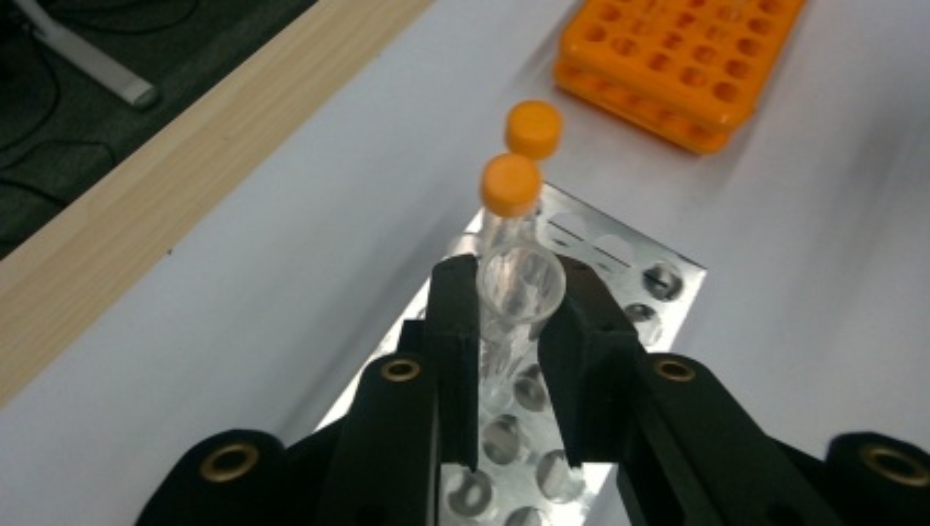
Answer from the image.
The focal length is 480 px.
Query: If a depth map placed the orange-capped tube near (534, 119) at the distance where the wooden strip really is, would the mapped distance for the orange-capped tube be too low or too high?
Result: too high
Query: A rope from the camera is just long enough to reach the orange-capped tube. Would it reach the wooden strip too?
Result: no
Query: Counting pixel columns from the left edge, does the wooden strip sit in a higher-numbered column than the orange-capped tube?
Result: no
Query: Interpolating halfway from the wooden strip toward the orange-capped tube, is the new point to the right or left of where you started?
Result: right
